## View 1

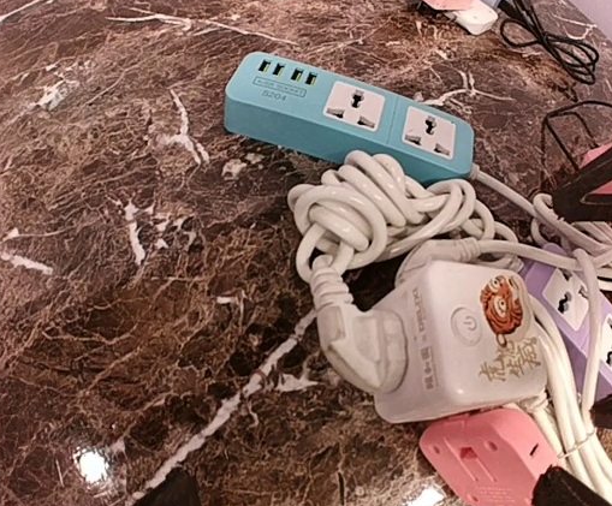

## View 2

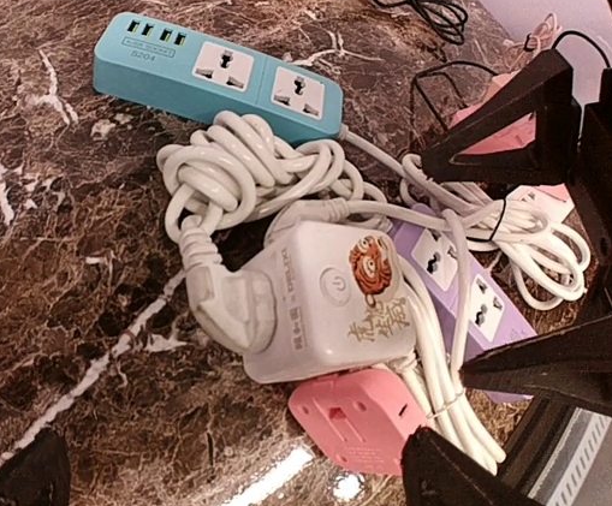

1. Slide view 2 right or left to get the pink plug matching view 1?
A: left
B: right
B
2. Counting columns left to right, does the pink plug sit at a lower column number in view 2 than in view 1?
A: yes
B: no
A
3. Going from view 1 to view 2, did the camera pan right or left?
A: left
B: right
B
